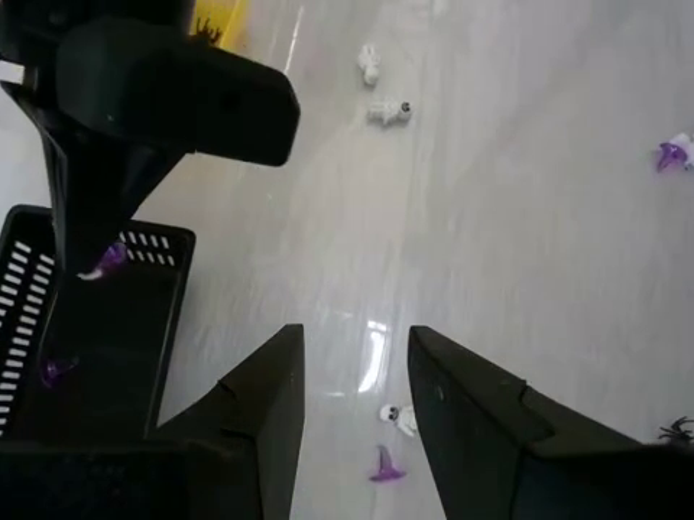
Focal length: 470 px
(1) In the camera's view, would moving the gripper a little to the right bring it sideways nearer to the black spider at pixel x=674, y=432?
Solution: Yes
(2) Suppose the black spider gets bumped rightward in the photo. Does that move it toward the centre?
Solution: No
